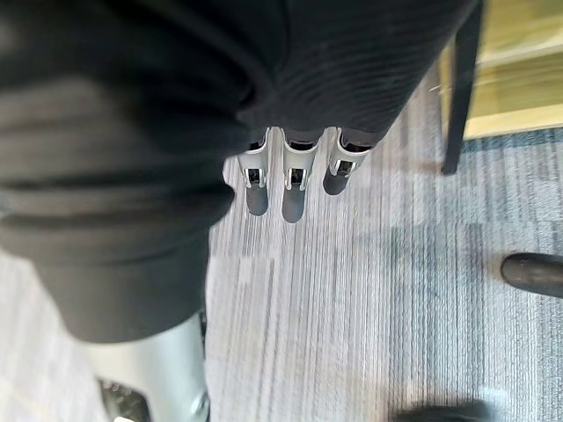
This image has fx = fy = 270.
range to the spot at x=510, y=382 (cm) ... 41.8
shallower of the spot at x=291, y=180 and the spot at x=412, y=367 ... spot at x=291, y=180
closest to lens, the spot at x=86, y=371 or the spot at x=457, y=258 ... spot at x=457, y=258
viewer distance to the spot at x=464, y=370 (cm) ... 44.8
